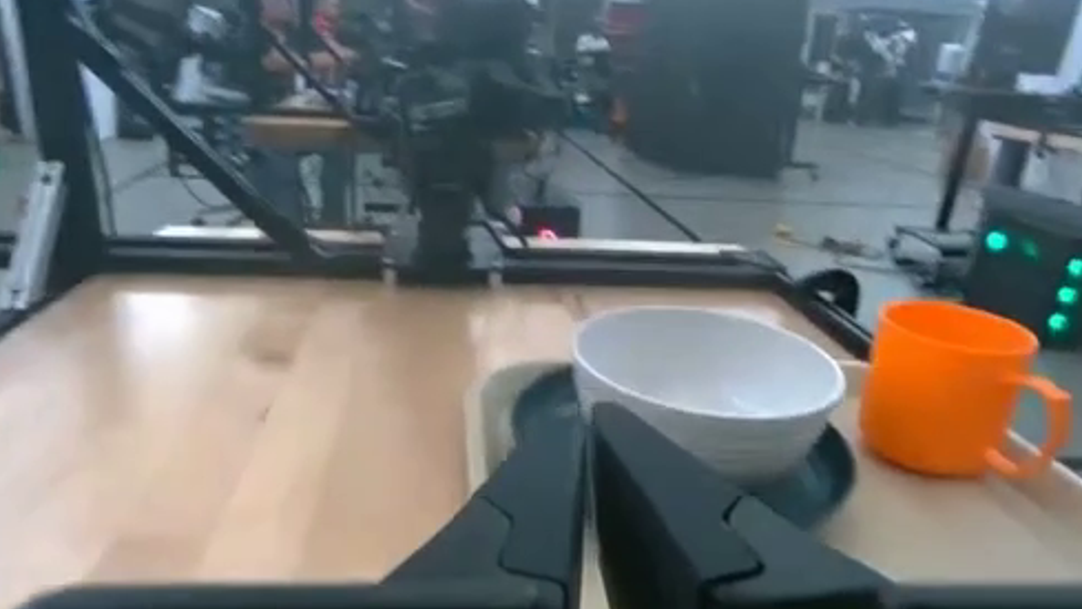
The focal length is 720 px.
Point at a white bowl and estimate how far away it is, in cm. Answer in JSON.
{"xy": [706, 382], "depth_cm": 45.7}
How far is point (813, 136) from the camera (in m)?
4.717
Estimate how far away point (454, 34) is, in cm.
56.8
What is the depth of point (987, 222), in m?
3.076
